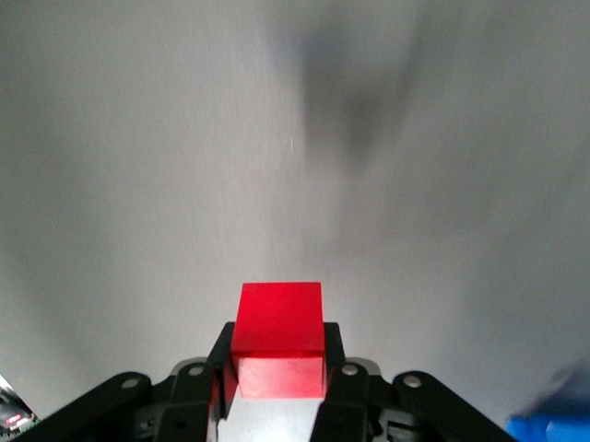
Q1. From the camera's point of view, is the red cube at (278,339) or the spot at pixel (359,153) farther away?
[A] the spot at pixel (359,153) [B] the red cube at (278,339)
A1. [A] the spot at pixel (359,153)

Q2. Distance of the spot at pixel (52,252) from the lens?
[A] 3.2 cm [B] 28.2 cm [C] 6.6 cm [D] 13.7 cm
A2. [B] 28.2 cm

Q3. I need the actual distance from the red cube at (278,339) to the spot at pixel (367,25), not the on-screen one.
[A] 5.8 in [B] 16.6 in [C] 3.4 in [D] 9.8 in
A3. [A] 5.8 in

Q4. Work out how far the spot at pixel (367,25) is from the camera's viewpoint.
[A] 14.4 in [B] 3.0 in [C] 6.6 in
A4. [C] 6.6 in

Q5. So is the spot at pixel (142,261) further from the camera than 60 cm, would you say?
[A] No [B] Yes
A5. [A] No

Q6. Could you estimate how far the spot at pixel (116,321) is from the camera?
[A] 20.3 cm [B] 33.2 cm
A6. [B] 33.2 cm

